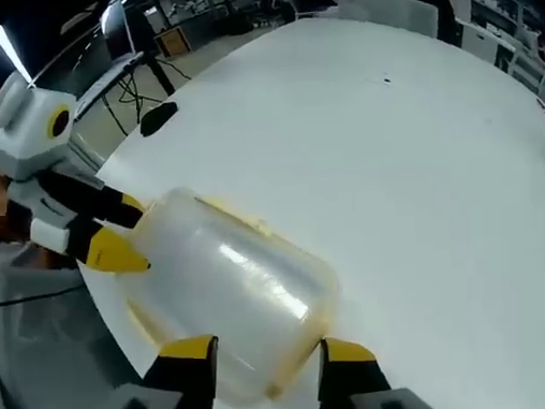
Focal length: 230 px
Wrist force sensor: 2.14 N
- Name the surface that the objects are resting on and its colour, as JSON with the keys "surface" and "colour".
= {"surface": "table", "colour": "white"}
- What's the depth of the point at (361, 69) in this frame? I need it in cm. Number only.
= 38.0
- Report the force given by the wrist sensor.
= 2.14 N
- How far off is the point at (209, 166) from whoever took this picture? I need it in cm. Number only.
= 30.7
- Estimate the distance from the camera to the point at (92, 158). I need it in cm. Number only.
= 133.5
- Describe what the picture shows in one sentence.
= A robot's gripper with yellow-tipped fingers is at a translucent plastic container with yellowish edges on a white table, with a second robot arm reaching in from the left.
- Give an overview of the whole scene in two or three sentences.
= A translucent container with yellowish edges lies on a large white table, with black and yellow gripper fingers at the bottom of the view. Another robot arm with a black and yellow gripper reaches in from the left. The background is a dim, cluttered room with cables and various equipment.
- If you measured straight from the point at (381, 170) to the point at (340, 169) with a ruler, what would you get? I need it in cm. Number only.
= 4.9
